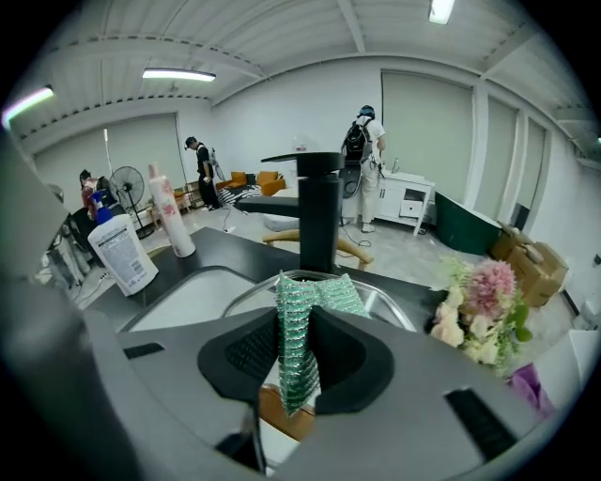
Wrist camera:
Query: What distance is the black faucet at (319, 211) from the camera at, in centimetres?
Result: 15.3 centimetres
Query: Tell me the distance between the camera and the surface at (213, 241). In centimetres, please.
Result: 33.4 centimetres
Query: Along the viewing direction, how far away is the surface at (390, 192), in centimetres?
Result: 166.9 centimetres
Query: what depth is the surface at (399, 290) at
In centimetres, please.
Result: 18.3 centimetres
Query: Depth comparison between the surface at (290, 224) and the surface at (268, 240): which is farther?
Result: the surface at (290, 224)
